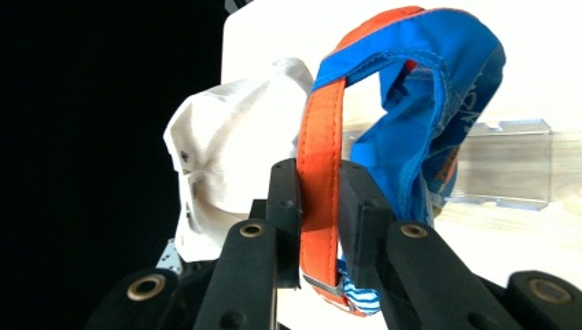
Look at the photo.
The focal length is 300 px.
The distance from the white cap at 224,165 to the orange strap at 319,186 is 14.2 centimetres.
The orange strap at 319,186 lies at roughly 10.5 centimetres from the camera.
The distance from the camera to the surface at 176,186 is 127.5 centimetres.
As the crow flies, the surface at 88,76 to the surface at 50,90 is 12.8 centimetres.
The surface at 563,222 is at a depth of 25.4 centimetres.
